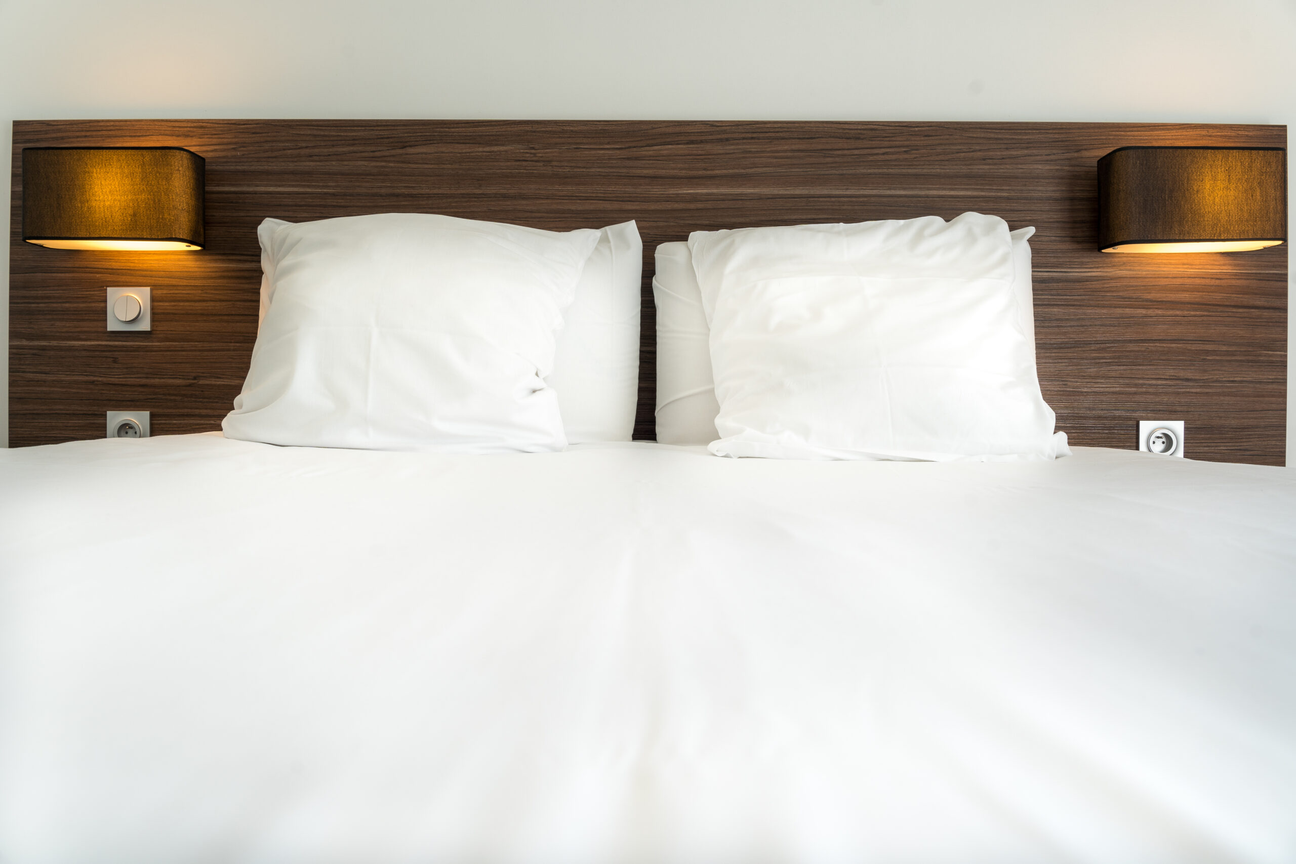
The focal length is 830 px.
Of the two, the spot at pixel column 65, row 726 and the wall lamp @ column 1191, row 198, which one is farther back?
the wall lamp @ column 1191, row 198
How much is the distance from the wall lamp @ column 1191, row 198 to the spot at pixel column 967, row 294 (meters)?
0.54 m
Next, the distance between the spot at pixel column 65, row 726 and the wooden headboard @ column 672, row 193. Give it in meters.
1.28 m
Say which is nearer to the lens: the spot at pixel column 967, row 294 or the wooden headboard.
the spot at pixel column 967, row 294
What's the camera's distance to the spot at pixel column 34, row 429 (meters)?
1.51 m
